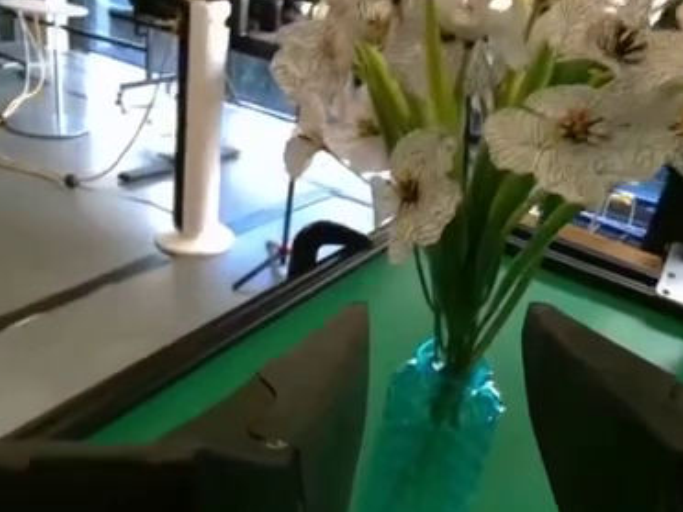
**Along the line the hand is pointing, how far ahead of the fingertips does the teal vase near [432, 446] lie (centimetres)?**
12.1

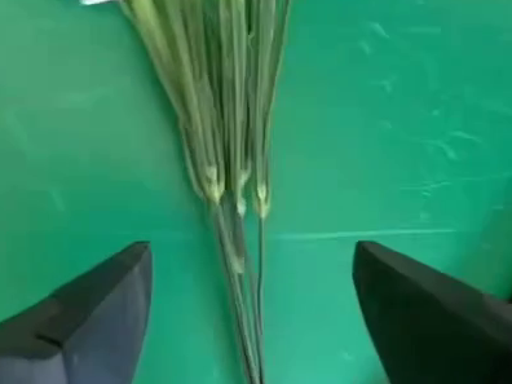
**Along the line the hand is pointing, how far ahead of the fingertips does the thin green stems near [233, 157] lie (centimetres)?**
6.5

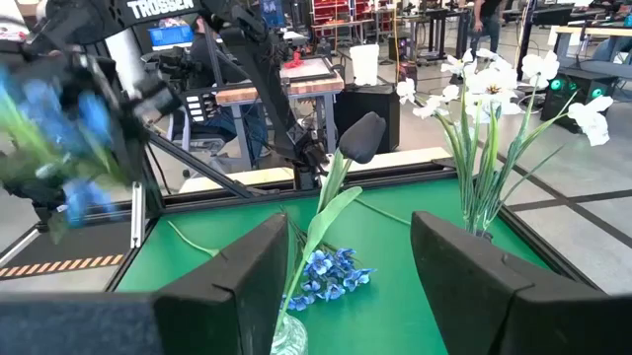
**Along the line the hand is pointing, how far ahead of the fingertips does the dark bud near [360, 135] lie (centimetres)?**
18.1

